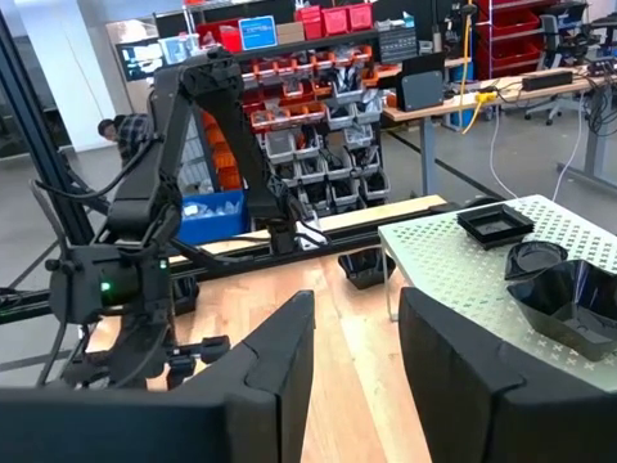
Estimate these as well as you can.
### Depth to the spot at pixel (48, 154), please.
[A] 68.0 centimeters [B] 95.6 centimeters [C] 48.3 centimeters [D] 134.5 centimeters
[A] 68.0 centimeters

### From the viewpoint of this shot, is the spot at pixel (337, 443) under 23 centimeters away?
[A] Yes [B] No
[B] No

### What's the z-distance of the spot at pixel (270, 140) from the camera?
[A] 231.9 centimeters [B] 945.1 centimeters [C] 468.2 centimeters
[A] 231.9 centimeters

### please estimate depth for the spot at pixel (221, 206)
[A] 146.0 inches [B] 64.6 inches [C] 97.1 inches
[C] 97.1 inches

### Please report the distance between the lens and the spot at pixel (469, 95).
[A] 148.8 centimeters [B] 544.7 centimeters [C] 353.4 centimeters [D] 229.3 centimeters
[D] 229.3 centimeters

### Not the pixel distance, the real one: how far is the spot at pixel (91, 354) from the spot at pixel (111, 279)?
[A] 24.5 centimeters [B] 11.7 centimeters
[B] 11.7 centimeters

